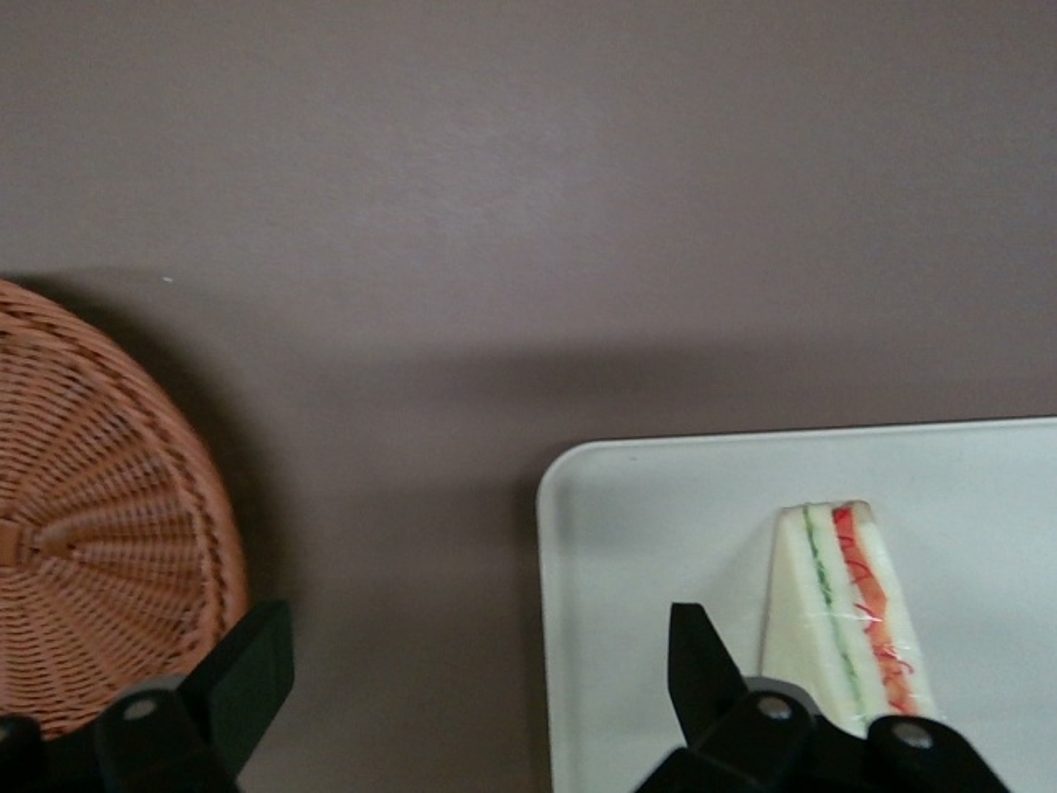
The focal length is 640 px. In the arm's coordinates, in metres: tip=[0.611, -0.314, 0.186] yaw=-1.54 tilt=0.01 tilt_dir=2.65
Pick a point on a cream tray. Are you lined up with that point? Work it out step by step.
Cream tray: pixel (663, 546)
Spot straight below the gripper: (510, 443)
Gap right in the picture ≈ 0.083 m
Gap up in the picture ≈ -0.060 m
Picture right, in the arm's axes = (cos(yaw), sin(yaw)) = (cos(-1.54), sin(-1.54)) = (0.031, -1.000)
Picture up, in the arm's axes = (-sin(yaw), cos(yaw)) = (1.000, 0.031)
Move = gap right · picture right + gap up · picture up = 0.083 · (0.031, -1.000) + (-0.060) · (1.000, 0.031) = (-0.057, -0.085) m
Target = tip + move = (0.611, -0.314) + (-0.057, -0.085) = (0.554, -0.399) m
Distance to move = √((-0.057)² + (-0.085)²) = 0.102 m
Lined up (within 0.02 m)? 0.102 ≥ 0.02, so no
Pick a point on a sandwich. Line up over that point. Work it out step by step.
Sandwich: pixel (841, 615)
Spot straight below the gripper: (510, 443)
Gap right in the picture ≈ 0.163 m
Gap up in the picture ≈ -0.078 m
Picture right, in the arm's axes = (cos(yaw), sin(yaw)) = (cos(-1.54), sin(-1.54)) = (0.031, -1.000)
Picture up, in the arm's axes = (-sin(yaw), cos(yaw)) = (1.000, 0.031)
Move = gap right · picture right + gap up · picture up = 0.163 · (0.031, -1.000) + (-0.078) · (1.000, 0.031) = (-0.073, -0.165) m
Target = tip + move = (0.611, -0.314) + (-0.073, -0.165) = (0.538, -0.479) m
Distance to move = √((-0.073)² + (-0.165)²) = 0.180 m
Lined up before moving (within 0.02 m)? 0.180 ≥ 0.02, so no
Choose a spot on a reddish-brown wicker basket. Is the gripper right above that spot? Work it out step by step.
Reddish-brown wicker basket: pixel (85, 546)
Spot straight below the gripper: (510, 443)
Gap right in the picture ≈ -0.226 m
Gap up in the picture ≈ -0.051 m
Picture right, in the arm's axes = (cos(yaw), sin(yaw)) = (cos(-1.54), sin(-1.54)) = (0.031, -1.000)
Picture up, in the arm's axes = (-sin(yaw), cos(yaw)) = (1.000, 0.031)
Move = gap right · picture right + gap up · picture up = -0.226 · (0.031, -1.000) + (-0.051) · (1.000, 0.031) = (-0.058, 0.224) m
Target = tip + move = (0.611, -0.314) + (-0.058, 0.224) = (0.553, -0.090) m
Distance to move = √((-0.058)² + 0.224²) = 0.231 m
Lined up (within 0.02 m)? 0.231 ≥ 0.02, so no
